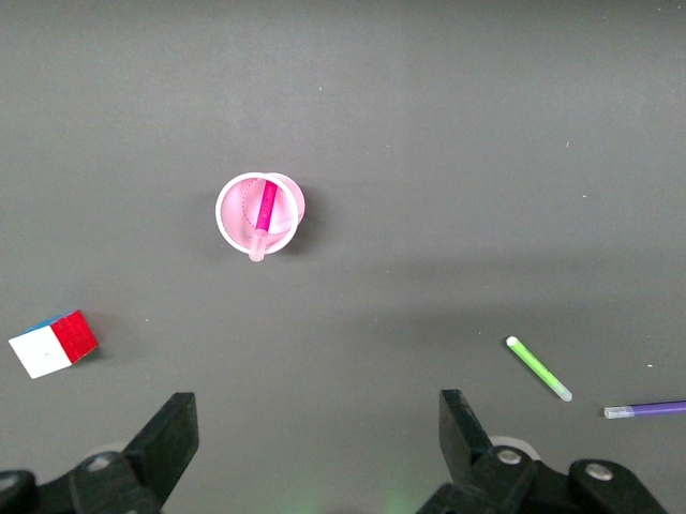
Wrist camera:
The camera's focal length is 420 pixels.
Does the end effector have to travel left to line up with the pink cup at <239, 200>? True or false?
true

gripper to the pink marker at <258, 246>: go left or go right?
left

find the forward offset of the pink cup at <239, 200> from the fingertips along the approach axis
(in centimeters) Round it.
approximately 37 cm

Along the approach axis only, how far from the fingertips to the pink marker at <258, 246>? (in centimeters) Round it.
approximately 29 cm

